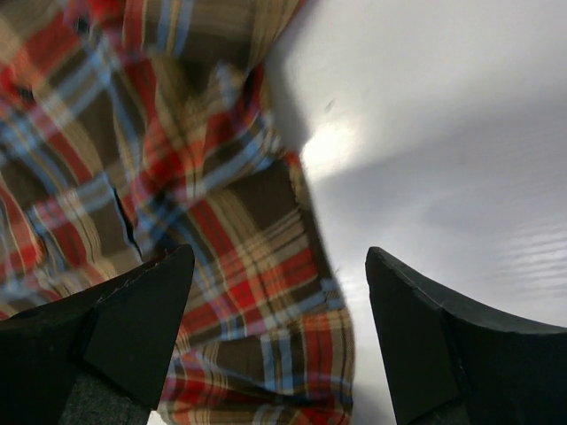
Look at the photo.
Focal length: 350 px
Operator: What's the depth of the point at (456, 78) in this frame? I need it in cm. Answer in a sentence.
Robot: The scene depth at the point at (456, 78) is 16.4 centimeters.
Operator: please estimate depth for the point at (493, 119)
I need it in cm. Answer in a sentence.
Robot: Looking through the camera, the point at (493, 119) is about 16.3 centimeters away.
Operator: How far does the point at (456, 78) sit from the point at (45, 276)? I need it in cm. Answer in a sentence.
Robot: Measured point to point, the point at (45, 276) and the point at (456, 78) are 37.2 centimeters apart.
